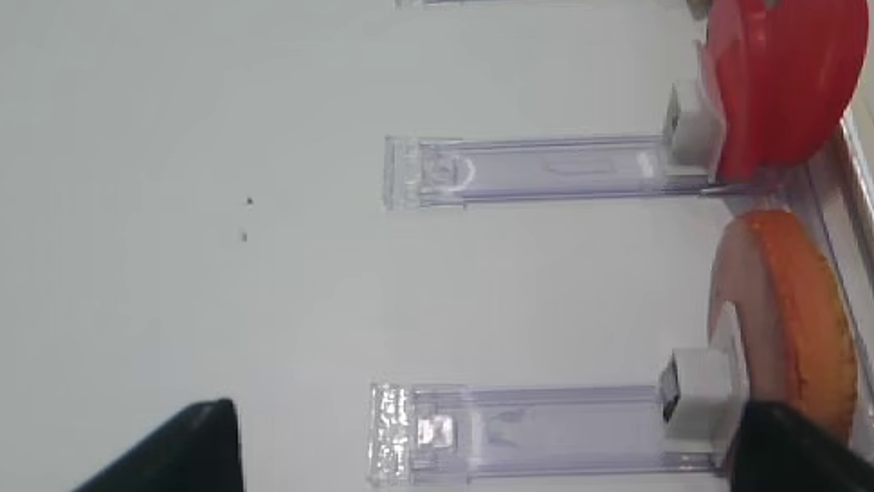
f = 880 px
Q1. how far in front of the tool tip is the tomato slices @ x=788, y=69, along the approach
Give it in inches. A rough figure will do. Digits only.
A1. 10

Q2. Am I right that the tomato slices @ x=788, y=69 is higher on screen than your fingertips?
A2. yes

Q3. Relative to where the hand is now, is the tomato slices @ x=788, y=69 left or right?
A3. right

